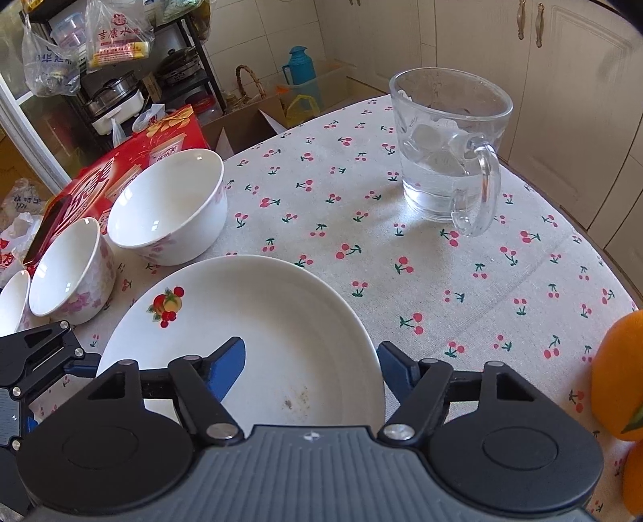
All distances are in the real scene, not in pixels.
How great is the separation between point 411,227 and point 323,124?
0.576 ft

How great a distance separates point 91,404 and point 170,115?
60.7 cm

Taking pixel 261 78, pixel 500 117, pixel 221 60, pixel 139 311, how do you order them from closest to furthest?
pixel 500 117, pixel 139 311, pixel 221 60, pixel 261 78

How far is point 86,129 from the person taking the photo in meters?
0.904

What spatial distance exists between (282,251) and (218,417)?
0.167m

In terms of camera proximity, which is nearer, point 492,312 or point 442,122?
point 442,122

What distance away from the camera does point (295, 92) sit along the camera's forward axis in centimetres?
122.4

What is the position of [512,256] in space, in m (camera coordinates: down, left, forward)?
(-0.014, -0.144, 0.179)

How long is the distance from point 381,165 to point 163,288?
206 mm

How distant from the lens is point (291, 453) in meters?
0.049

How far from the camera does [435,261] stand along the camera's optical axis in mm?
192

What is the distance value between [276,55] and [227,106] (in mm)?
534

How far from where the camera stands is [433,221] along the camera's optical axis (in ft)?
0.686

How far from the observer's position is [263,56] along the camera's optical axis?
49.69 inches

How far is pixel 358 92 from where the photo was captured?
1343 mm

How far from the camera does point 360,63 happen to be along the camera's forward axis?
1.207 meters

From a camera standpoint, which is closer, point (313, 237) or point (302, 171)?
point (313, 237)

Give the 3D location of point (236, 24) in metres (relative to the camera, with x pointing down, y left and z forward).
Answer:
(-1.259, 0.375, 1.067)

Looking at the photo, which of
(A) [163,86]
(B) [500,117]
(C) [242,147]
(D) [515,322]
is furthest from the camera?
(A) [163,86]

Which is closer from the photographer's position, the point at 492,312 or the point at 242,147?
the point at 492,312

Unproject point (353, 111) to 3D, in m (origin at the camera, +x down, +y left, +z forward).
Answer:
(-0.195, -0.050, 0.314)

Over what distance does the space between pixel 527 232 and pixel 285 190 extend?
206 mm

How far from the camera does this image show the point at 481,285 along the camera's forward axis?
6.88 inches
